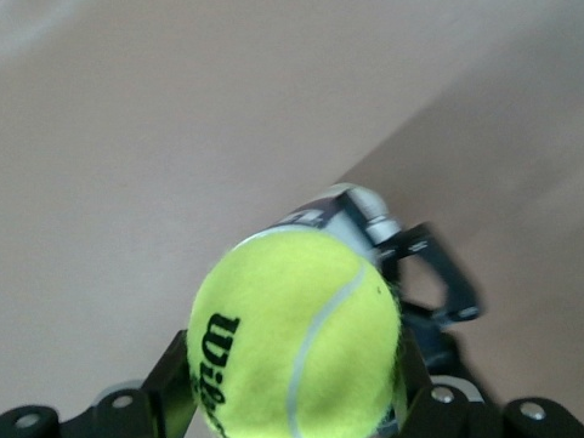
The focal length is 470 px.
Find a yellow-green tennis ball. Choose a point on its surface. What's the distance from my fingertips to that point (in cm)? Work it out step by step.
Where the fingertips would meet: pixel (294, 347), depth ≈ 16.4 cm
Yellow-green tennis ball: pixel (294, 325), depth ≈ 11.9 cm
Ahead = object depth - fingertip depth = 11.9 - 16.4 = -4.5 cm
Right of the fingertips ≈ 0.3 cm
Down from the fingertips ≈ -2.2 cm
Total distance = sqrt(ahead^2 + right^2 + down^2) = sqrt((-4.5)^2 + 0.3^2 + (-2.2)^2) = 5.0 cm
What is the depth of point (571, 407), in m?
0.44
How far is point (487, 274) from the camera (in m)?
0.43
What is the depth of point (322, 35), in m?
0.41
